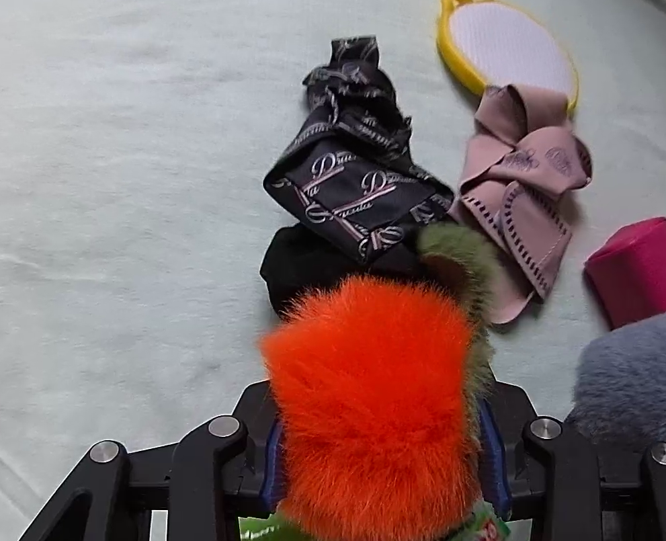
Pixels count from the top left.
Estimate how far from the lens pixel (107, 286) is. Answer: around 0.165 m
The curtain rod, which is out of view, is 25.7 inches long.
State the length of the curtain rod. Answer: The curtain rod is 25.7 inches long.
Give the 3D distance separating pixel (99, 21) and the orange pompom @ (373, 412). Answer: around 0.298 m
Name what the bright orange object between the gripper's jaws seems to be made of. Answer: Fluffy faux fur
For this image, determine the depth of the orange pompom @ (373, 412). Answer: around 0.087 m
the depth at the pale green bedsheet @ (50, 171)? Answer: around 0.177 m
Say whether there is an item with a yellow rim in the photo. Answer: Yes, there is an item with a yellow rim near the top.
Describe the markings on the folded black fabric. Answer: The black fabric has pale cursive lettering and thin diagonal stripes printed on it.
